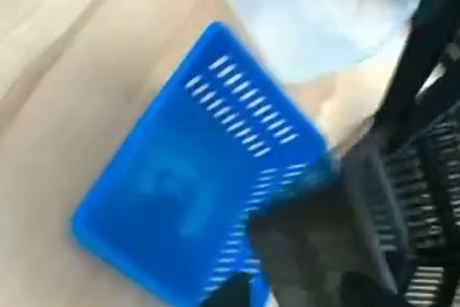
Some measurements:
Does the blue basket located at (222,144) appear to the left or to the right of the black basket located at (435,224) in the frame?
left
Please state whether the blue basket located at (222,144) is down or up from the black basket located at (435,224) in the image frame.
up
